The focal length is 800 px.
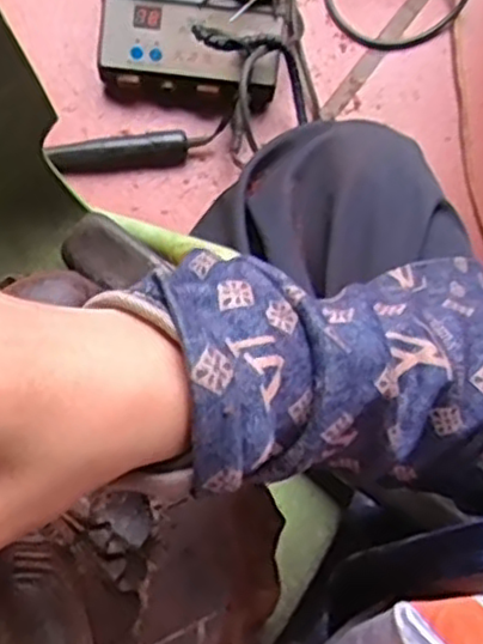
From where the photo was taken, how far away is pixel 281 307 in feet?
0.858

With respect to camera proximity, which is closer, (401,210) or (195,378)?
(195,378)

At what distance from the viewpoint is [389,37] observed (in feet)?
2.638

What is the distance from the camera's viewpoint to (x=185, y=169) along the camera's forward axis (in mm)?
774

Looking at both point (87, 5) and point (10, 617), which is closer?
point (10, 617)

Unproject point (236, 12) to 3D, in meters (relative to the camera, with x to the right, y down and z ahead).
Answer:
(-0.005, -0.286, 0.722)

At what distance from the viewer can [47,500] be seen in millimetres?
199

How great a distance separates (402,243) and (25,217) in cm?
24.0

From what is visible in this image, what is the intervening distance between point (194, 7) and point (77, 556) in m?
0.553

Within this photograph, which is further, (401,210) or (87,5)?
(87,5)

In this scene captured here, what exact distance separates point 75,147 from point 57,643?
1.749 ft

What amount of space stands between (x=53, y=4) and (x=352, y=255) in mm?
468

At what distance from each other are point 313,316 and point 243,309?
27 mm

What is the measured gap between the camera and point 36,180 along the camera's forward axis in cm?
45.4

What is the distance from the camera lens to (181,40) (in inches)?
28.65

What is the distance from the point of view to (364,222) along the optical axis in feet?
1.743

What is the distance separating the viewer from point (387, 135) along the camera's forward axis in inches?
22.06

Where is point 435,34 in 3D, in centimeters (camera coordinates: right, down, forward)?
(19.8, -29.3, 81.1)

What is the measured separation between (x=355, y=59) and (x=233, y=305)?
0.628 metres

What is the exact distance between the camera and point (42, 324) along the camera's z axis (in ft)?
0.676

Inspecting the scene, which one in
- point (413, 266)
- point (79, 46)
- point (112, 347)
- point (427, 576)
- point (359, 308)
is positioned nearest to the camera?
point (112, 347)

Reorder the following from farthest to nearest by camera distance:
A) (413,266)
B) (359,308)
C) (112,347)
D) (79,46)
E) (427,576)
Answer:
1. (79,46)
2. (413,266)
3. (427,576)
4. (359,308)
5. (112,347)

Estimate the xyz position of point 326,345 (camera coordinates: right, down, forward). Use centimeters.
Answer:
(2.6, 0.7, 25.0)
